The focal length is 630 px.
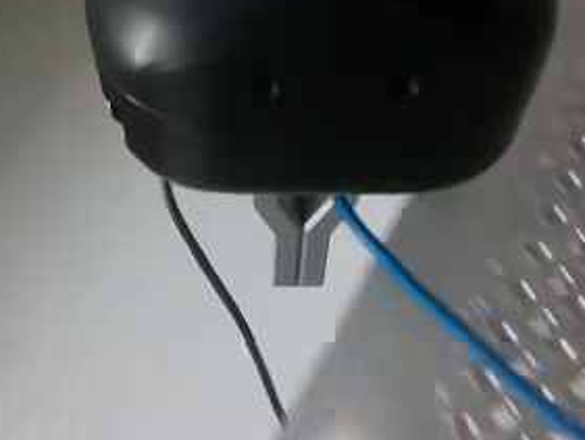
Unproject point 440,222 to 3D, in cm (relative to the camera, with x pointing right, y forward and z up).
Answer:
(6.4, 28.1, -0.1)

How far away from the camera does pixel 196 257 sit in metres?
0.308

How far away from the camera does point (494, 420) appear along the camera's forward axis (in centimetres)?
22.3

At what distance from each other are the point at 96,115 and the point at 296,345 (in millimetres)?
228

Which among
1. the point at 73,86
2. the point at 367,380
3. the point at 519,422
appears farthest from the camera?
the point at 73,86

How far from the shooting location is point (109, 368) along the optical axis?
28.3 cm

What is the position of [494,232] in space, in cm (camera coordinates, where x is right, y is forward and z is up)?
(8.4, 27.1, -0.5)

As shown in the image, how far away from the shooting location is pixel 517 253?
262 mm

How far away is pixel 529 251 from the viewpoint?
0.261m

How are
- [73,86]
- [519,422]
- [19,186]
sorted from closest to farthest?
[519,422]
[19,186]
[73,86]

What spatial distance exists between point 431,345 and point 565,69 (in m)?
0.159

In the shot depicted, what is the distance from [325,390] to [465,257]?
8.0 cm

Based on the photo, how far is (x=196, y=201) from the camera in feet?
1.097

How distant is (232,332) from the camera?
276 mm

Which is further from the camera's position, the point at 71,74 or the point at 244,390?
the point at 71,74

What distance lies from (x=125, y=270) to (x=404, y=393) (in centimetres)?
15.5

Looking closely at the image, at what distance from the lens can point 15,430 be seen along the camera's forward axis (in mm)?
276

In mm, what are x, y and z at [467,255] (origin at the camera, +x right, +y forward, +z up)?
(72, 267, -15)

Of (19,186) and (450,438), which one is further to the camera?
(19,186)

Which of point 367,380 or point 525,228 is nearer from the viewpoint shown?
point 367,380

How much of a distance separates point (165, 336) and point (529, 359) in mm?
153

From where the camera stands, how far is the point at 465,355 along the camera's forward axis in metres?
0.240

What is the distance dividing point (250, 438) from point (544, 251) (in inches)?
5.43
